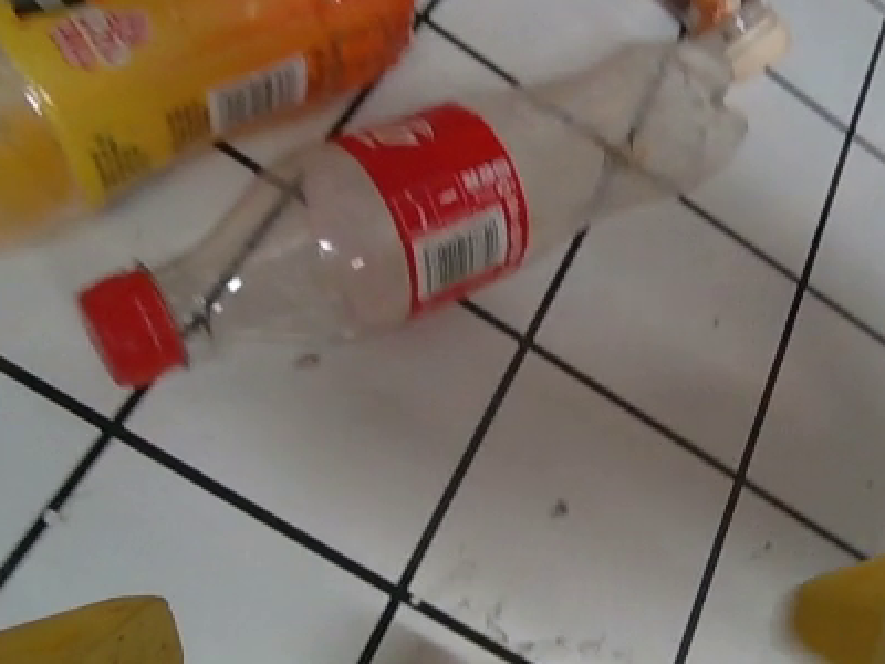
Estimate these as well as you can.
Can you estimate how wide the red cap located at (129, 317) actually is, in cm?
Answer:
Edge to edge, the red cap located at (129, 317) spans 2.0 centimetres.
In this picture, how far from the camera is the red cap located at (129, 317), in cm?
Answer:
The red cap located at (129, 317) has a depth from the camera of 22.6 centimetres.
